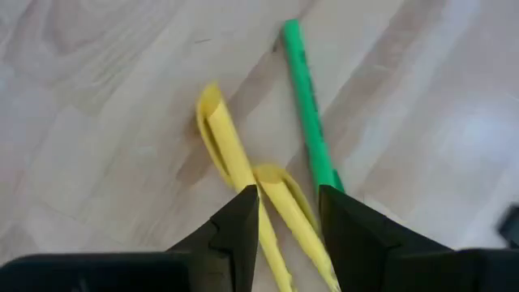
Relative to the green marker at pixel (325, 174), the gripper is on the left.
The move from the green marker at pixel (325, 174) to the yellow marker at pixel (281, 189) in camera left/right, up/down and forward/back is 2.6 cm left, 0.7 cm down and 0.7 cm back.
